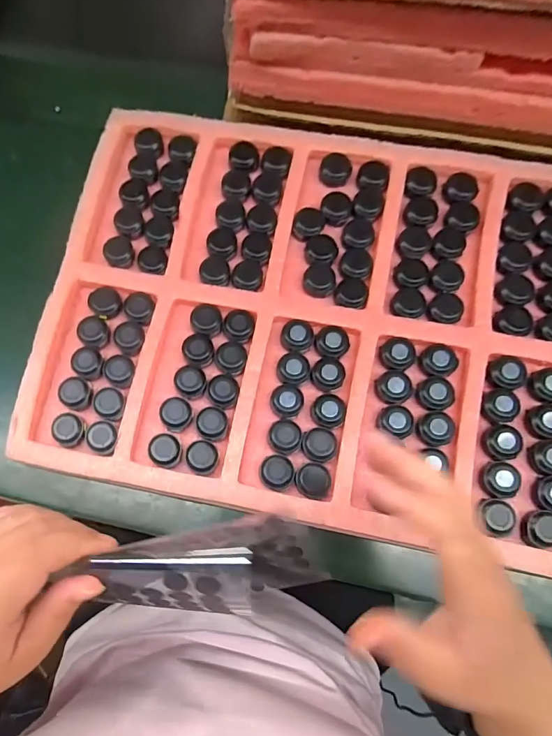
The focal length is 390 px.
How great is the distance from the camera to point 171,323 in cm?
37.6

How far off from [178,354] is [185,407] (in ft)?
0.19

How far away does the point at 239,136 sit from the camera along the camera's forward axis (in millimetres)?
453

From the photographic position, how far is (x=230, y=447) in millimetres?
333

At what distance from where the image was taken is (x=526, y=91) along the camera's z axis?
418 millimetres

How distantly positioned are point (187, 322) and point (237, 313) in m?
0.05

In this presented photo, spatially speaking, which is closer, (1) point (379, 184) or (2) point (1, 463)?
(2) point (1, 463)

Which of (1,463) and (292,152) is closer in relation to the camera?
(1,463)

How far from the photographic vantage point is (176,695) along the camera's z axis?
0.21 meters

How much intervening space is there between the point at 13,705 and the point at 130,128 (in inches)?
20.39

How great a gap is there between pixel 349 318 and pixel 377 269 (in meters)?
0.05

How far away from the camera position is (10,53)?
543 mm

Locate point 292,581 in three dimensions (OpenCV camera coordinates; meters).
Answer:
(0.014, 0.195, 0.328)

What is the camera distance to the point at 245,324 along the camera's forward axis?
0.38m

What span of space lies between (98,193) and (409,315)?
323 millimetres

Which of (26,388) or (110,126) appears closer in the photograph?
(26,388)

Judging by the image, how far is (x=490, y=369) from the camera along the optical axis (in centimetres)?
38.9

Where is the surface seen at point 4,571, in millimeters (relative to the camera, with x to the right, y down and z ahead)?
(-125, 93, 148)

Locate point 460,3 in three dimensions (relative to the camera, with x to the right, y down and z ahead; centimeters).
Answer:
(12.0, -24.3, 36.3)

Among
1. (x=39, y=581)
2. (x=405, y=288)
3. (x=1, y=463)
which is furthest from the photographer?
(x=405, y=288)

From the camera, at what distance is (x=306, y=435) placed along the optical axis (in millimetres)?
344

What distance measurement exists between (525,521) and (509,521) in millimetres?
17

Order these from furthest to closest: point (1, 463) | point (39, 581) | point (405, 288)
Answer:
1. point (405, 288)
2. point (1, 463)
3. point (39, 581)
